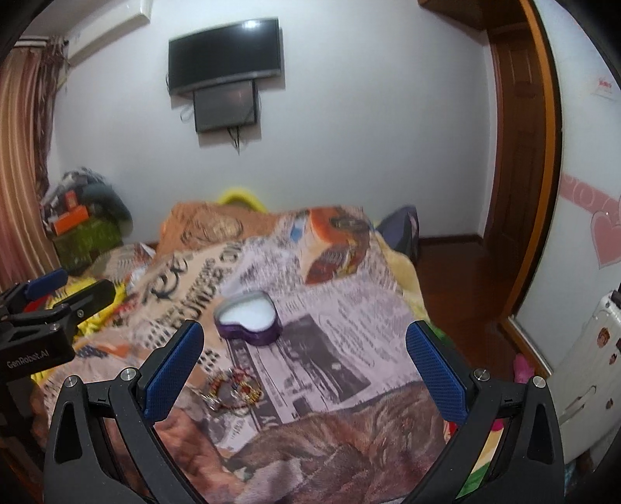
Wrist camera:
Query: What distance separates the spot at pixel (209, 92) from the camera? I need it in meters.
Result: Roughly 1.125 m from the viewpoint.
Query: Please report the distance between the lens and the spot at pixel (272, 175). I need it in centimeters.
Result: The spot at pixel (272, 175) sits about 149.2 cm away.
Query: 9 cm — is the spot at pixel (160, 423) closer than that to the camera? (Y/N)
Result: N
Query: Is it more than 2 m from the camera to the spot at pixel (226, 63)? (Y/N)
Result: N
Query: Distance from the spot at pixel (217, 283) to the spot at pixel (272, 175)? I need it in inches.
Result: Around 47.4 in, point to point.
